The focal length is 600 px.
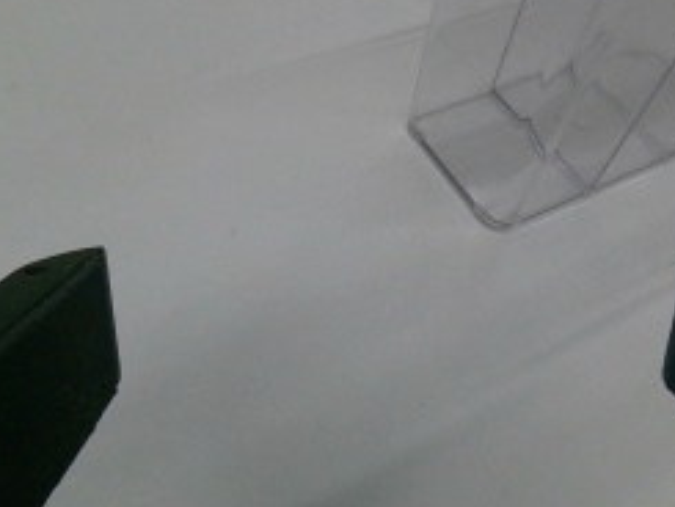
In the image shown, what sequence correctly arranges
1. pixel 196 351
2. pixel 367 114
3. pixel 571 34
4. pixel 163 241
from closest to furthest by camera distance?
pixel 571 34 → pixel 196 351 → pixel 163 241 → pixel 367 114

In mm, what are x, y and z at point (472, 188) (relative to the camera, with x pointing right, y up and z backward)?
(47, 22, -206)

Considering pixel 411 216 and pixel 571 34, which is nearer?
pixel 571 34

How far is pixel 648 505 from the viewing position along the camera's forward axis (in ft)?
0.50

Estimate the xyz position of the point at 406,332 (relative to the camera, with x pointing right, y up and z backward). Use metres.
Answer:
(0.021, -0.024, -0.178)

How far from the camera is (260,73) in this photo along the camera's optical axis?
238 millimetres

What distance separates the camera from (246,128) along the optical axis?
221 mm

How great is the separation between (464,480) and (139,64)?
19.1 cm

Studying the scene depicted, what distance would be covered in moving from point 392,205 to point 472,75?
49 mm

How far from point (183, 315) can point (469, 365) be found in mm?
85

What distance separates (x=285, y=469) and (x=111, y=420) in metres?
0.05

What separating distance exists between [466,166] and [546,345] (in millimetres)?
68

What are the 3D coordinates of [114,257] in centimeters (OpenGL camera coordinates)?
(-6.9, -0.1, -18.6)

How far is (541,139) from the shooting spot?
0.553ft

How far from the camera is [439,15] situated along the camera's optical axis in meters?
0.19

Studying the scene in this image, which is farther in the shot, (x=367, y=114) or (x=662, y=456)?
(x=367, y=114)

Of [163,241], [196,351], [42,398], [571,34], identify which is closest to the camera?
[42,398]

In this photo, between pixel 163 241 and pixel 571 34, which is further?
pixel 163 241

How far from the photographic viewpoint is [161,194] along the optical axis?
201 mm

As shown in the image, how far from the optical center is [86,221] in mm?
193

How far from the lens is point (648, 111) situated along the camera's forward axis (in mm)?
182

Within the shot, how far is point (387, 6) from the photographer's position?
268mm

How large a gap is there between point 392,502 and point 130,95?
171 mm
